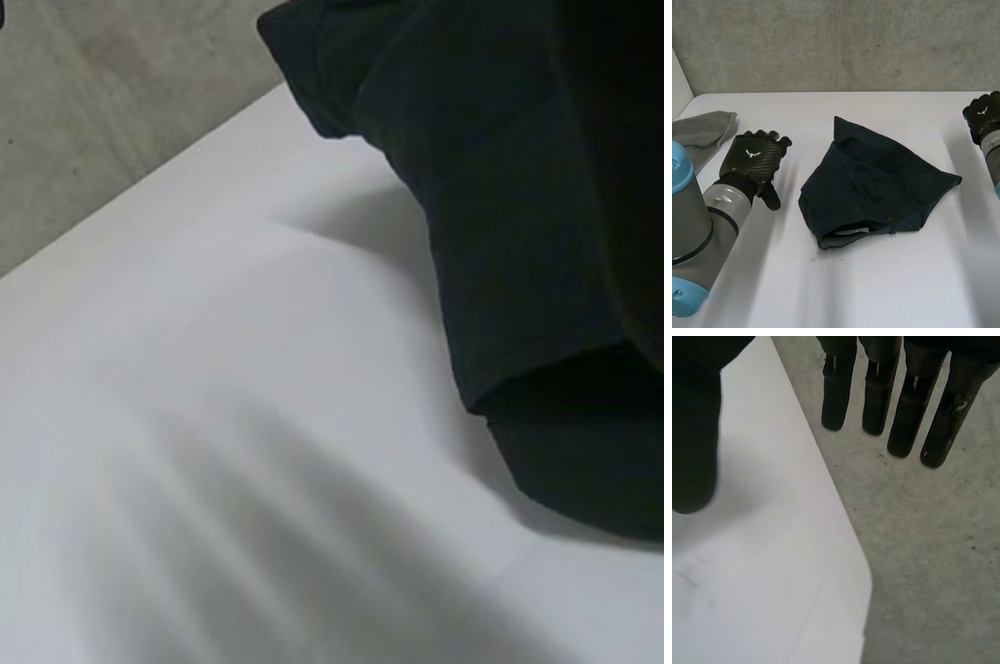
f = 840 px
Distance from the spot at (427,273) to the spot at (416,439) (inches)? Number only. 4.0
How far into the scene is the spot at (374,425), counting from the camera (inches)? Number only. 11.7
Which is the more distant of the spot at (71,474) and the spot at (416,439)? spot at (71,474)
